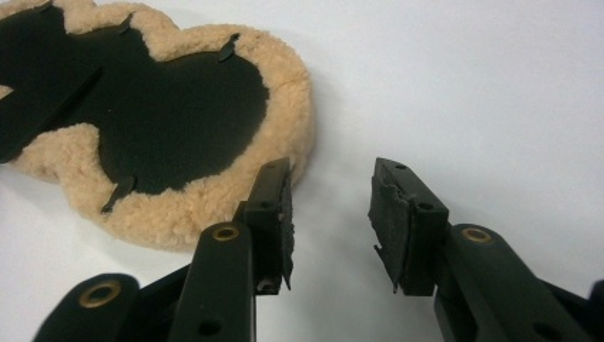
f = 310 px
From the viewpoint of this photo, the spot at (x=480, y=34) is 7.2 inches away.
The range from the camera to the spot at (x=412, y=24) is 7.8 inches.
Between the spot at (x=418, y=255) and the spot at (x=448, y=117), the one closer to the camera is the spot at (x=418, y=255).
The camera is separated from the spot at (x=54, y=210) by 6.9 inches.
